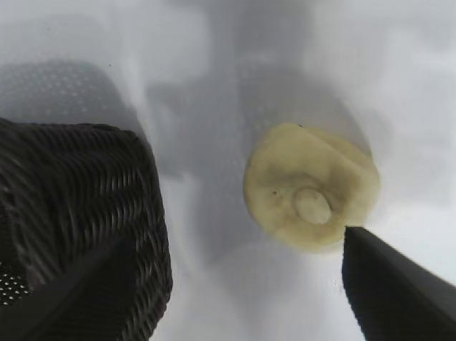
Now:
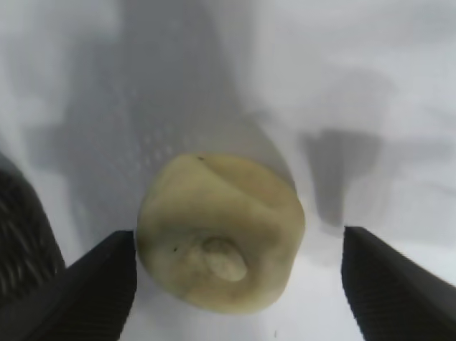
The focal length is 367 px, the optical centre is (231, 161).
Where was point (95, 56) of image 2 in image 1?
[216, 45]
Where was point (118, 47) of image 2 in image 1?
[236, 38]
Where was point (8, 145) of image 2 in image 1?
[135, 113]
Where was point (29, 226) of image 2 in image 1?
[147, 174]
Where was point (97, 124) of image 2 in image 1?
[209, 99]
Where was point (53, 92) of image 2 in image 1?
[178, 72]
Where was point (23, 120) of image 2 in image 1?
[150, 94]
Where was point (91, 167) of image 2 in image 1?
[199, 134]
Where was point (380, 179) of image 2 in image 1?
[446, 154]
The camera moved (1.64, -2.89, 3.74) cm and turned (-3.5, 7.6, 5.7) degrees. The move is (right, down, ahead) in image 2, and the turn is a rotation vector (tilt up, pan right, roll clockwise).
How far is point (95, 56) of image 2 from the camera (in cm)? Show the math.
Same point in image 1: (216, 45)
Lens distortion: small
Without the rotation = (216, 45) rotated by (3.5, -7.6, -5.7) degrees = (153, 22)
Shift in x = 153 - 95 = 58 px
Pixels from centre = 153 - 231 = -78 px
Depth = (focal length * move right - pixels from centre * move ahead) / shift = (367 * 1.64 - (-78) * 3.74) / 58 = (601.88 - (-291.72)) / 58 = 893.6 / 58 = 15.4 cm
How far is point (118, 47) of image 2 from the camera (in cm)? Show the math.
Same point in image 1: (236, 38)
Lens distortion: small
Without the rotation = (236, 38) rotated by (3.5, -7.6, -5.7) degrees = (173, 14)
Shift in x = 173 - 118 = 55 px
Pixels from centre = 173 - 231 = -58 px
Depth = (focal length * move right - pixels from centre * move ahead) / shift = (367 * 1.64 - (-58) * 3.74) / 55 = (601.88 - (-216.92)) / 55 = 818.8 / 55 = 14.9 cm
